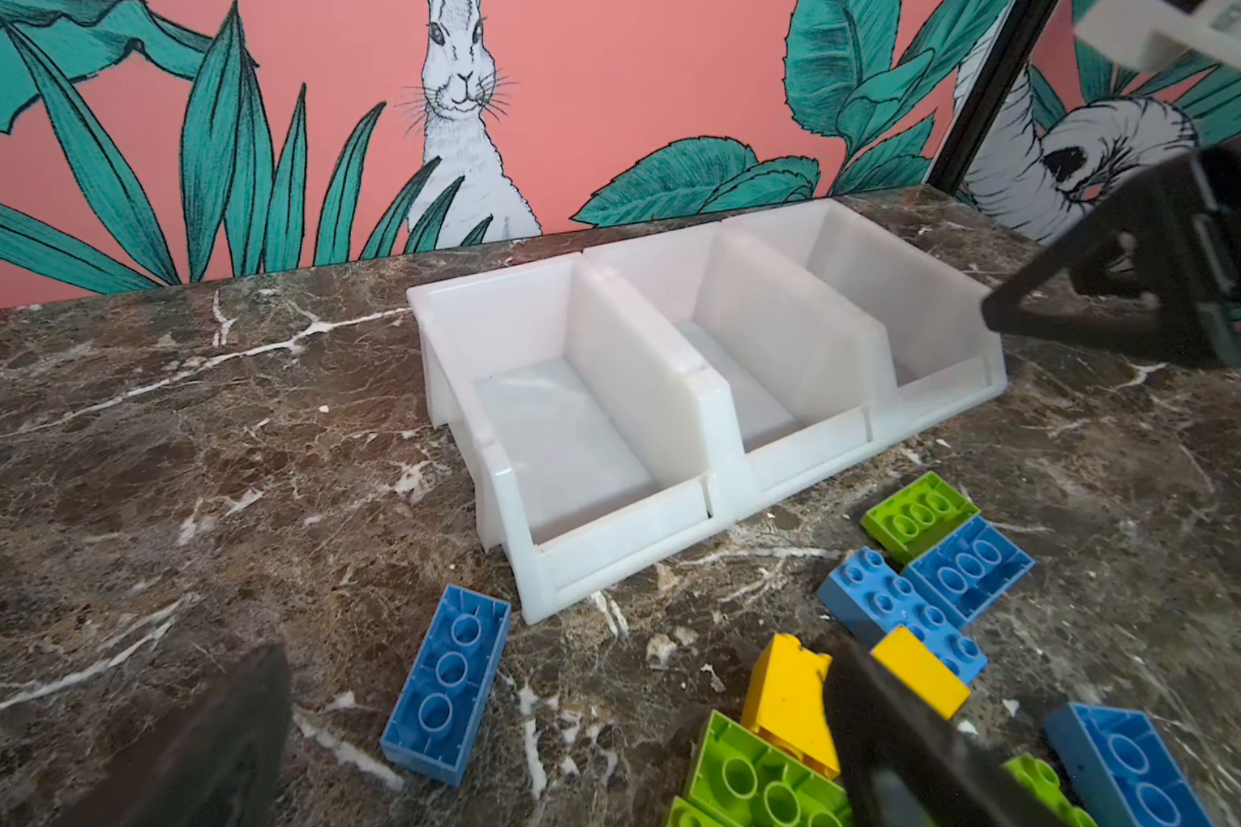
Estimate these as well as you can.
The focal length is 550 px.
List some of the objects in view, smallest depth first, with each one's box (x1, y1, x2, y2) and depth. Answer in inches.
1. blue toy brick: [381, 585, 511, 786]; 8.3 in
2. yellow toy brick: [741, 634, 839, 778]; 8.7 in
3. blue toy brick: [818, 548, 987, 685]; 10.8 in
4. blue toy brick: [902, 516, 1035, 629]; 11.0 in
5. green toy brick: [862, 473, 979, 566]; 12.5 in
6. white plastic bin: [409, 201, 1005, 623]; 14.3 in

